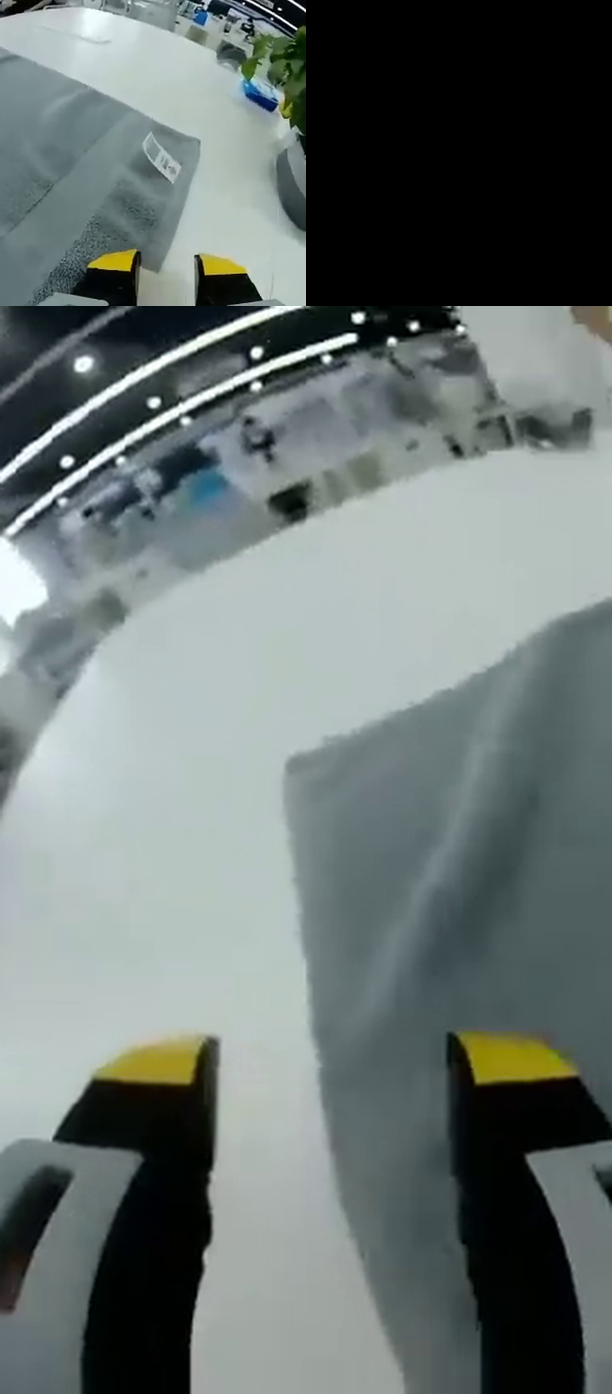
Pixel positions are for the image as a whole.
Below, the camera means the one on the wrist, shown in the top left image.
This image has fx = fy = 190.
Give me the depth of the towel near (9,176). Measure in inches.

It's 5 in away.

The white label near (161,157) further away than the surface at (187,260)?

Yes

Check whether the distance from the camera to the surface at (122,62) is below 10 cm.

No

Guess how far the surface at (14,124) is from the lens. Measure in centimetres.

17 cm, roughly.

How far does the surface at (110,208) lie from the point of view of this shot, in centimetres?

14 cm.

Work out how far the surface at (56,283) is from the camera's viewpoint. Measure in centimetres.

Its depth is about 9 cm.

